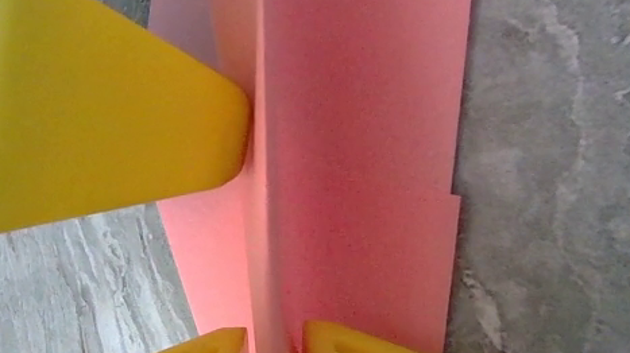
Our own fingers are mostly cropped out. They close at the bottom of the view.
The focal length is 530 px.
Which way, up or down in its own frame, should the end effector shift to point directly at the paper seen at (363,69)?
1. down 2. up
2. up
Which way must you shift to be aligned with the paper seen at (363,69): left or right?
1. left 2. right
2. right
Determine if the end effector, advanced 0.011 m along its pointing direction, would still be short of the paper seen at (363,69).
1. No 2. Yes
2. Yes
